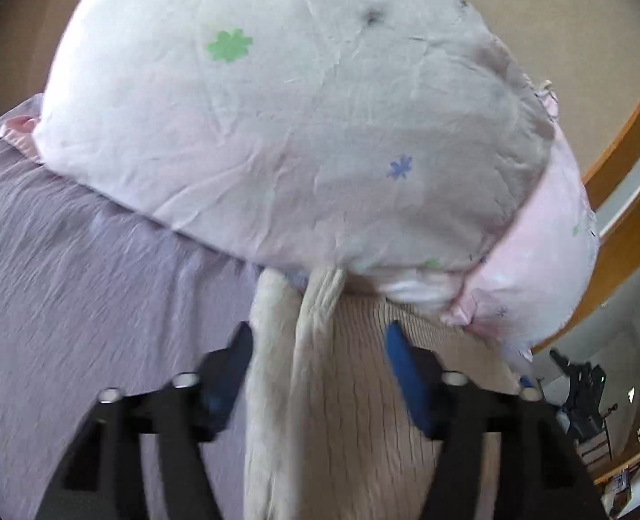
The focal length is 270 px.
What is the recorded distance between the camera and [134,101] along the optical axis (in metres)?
0.134

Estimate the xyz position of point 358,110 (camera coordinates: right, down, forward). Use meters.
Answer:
(0.026, -0.102, 0.167)

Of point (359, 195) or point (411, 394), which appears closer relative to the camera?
point (411, 394)

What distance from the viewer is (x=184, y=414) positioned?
0.060 meters

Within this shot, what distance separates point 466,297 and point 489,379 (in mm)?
138

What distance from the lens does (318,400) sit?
0.570 ft

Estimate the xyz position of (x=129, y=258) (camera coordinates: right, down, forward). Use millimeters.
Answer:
(-130, -2, 156)

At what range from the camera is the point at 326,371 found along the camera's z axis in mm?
194

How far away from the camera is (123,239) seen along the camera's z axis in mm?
160

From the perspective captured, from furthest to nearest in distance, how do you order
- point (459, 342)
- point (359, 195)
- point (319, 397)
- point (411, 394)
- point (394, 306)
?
point (459, 342), point (394, 306), point (359, 195), point (319, 397), point (411, 394)

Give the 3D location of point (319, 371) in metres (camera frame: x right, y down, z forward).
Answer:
(0.000, 0.082, 0.190)

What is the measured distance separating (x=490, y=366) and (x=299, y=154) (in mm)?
427

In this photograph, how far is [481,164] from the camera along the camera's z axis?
0.223 meters

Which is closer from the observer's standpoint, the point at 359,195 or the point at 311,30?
the point at 311,30

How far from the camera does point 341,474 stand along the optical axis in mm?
142

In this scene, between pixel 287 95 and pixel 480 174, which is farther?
pixel 480 174

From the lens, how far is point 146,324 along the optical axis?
139 millimetres

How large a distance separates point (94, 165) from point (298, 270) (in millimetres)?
210

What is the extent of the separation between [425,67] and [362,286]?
0.213 m

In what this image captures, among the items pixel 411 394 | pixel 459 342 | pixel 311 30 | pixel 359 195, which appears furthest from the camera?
pixel 459 342

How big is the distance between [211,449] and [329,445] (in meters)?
0.078

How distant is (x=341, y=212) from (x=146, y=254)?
15.2 centimetres

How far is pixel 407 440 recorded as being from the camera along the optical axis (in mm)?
191
